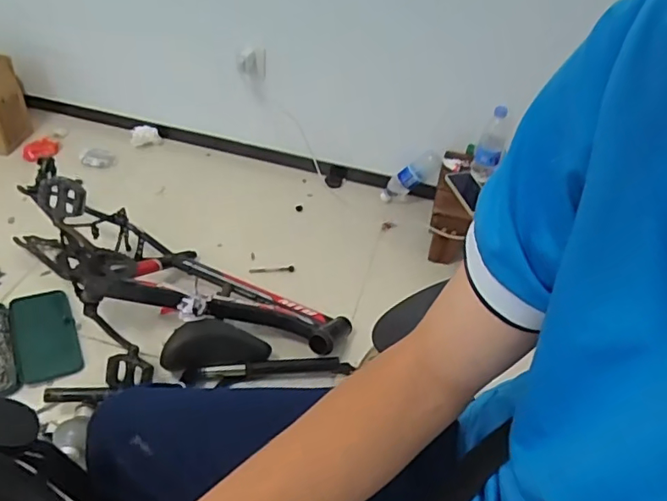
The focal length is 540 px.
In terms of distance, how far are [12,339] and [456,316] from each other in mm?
1153

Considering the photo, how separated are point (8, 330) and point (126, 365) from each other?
328 millimetres

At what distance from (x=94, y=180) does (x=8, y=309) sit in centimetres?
43.5

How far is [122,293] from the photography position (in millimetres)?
1129

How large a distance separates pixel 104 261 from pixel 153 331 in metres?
0.219

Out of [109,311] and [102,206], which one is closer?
[109,311]

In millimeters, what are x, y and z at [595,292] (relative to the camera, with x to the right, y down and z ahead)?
(133, 21, 273)

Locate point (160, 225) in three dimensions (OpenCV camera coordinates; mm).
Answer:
(-484, -70, 1509)

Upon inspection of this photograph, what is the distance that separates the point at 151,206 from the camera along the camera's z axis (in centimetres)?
154.6

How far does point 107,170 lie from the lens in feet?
5.252

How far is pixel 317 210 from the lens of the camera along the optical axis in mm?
1583

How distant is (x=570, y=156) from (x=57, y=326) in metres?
1.191

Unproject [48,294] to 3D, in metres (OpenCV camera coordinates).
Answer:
(-0.677, 0.104, 1.282)

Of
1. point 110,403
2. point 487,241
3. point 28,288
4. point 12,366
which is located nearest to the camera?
point 487,241

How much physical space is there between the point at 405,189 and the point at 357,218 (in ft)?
0.613

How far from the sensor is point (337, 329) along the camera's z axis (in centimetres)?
121.9

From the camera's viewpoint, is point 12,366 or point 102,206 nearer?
point 12,366

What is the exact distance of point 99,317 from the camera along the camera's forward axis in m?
1.161

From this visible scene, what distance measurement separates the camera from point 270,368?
1174 mm

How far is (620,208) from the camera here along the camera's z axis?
0.852 feet

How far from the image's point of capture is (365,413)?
0.371m

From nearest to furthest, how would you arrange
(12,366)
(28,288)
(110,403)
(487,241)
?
1. (487,241)
2. (110,403)
3. (12,366)
4. (28,288)
